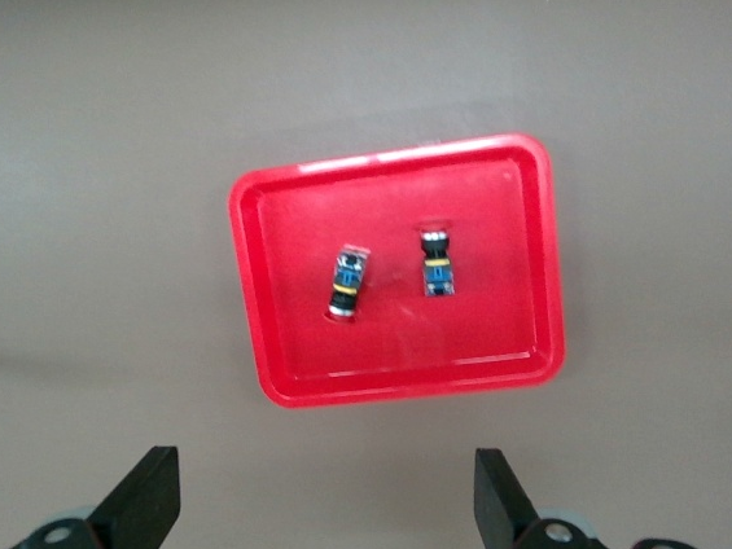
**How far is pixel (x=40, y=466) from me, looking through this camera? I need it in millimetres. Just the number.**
636

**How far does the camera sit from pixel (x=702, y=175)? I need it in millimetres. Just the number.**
512

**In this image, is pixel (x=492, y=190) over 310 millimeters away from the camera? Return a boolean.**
true

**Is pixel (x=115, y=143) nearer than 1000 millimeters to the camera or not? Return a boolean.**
true

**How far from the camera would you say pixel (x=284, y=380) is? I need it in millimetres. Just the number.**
575

